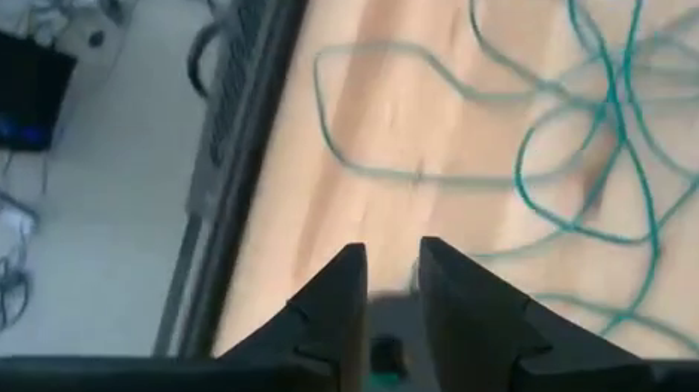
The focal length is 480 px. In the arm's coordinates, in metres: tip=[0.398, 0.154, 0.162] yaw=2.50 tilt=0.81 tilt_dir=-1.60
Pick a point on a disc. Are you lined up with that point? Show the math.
Disc: at (399, 386)
Spot straight below the gripper: (538, 297)
Gap right in the image ≈ -0.065 m
Gap up in the image ≈ -0.043 m
Image right, in the arm's axes = (cos(yaw), sin(yaw)) = (cos(2.50), sin(2.50)) = (-0.801, 0.598)
Image up, in the arm's axes = (-sin(yaw), cos(yaw)) = (-0.598, -0.801)
Move = gap right · image right + gap up · image up = -0.065 · (-0.801, 0.598) + (-0.043) · (-0.598, -0.801) = (0.078, -0.004) m
New position = tip + move = (0.398, 0.154) + (0.078, -0.004) = (0.476, 0.150) m
Length of the move = √(0.078² + (-0.004)²) = 0.078 m
Lined up (within 0.02 m)? 0.078 ≥ 0.02, so no
